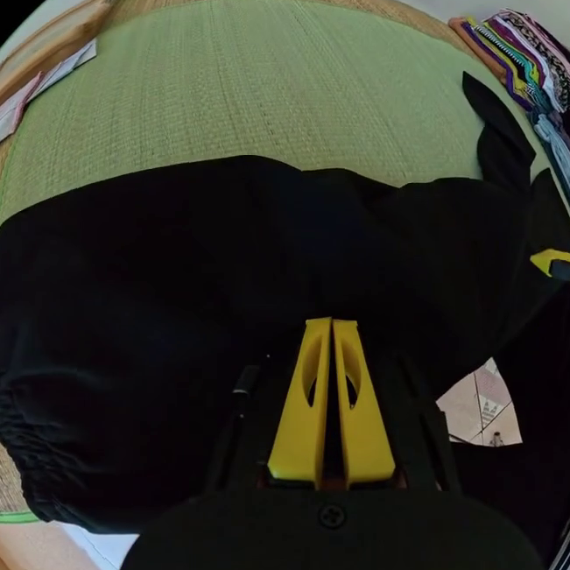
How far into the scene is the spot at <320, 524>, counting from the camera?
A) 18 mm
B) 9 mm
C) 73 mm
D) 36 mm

D

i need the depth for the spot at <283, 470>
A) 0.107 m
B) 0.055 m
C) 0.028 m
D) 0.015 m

B

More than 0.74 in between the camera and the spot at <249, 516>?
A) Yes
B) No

A

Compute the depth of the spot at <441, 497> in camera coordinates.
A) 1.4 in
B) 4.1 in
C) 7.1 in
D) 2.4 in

A

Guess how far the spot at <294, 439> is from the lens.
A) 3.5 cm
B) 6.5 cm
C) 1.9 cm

B

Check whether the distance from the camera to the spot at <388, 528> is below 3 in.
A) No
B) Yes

B

